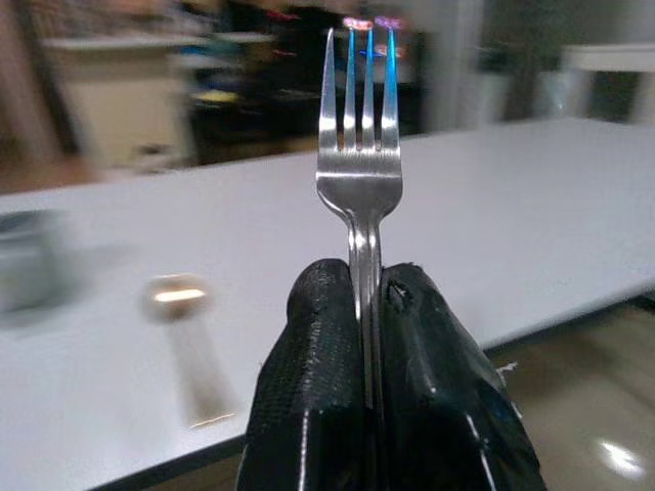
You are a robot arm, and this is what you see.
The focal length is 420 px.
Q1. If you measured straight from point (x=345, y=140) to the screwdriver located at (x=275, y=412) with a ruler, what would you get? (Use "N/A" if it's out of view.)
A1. N/A

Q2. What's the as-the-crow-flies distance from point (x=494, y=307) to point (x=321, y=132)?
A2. 31.4 centimetres

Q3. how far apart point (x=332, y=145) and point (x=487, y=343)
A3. 29.2 centimetres

